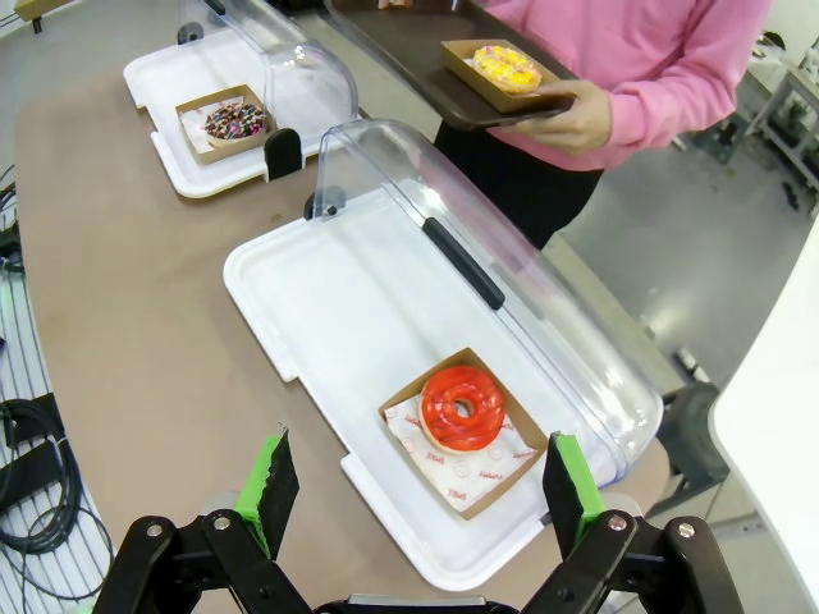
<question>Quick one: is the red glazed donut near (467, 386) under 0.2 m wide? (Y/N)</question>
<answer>Y</answer>
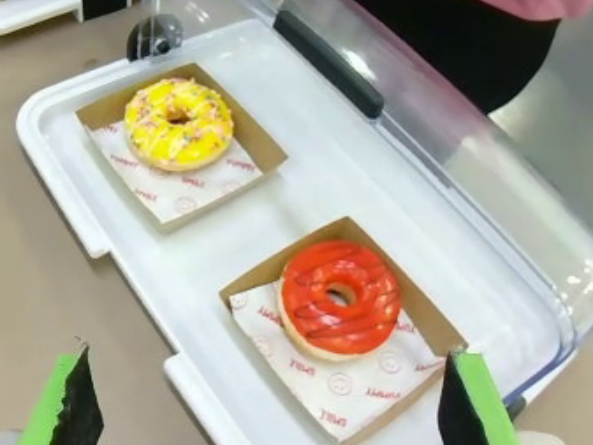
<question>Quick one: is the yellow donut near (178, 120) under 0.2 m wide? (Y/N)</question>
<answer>Y</answer>
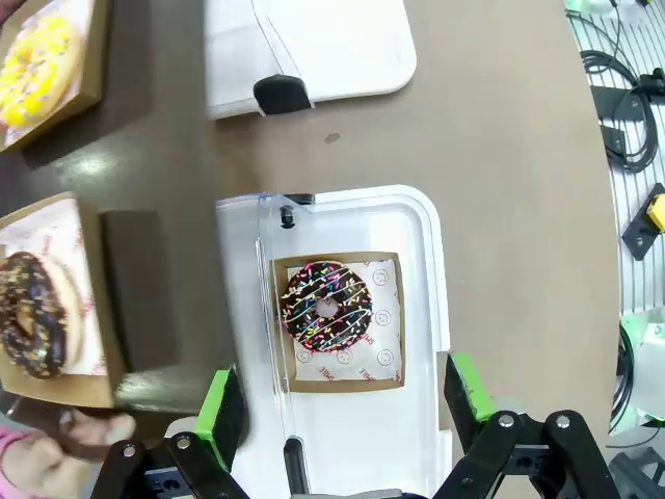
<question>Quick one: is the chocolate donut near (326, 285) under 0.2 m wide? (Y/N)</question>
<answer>Y</answer>
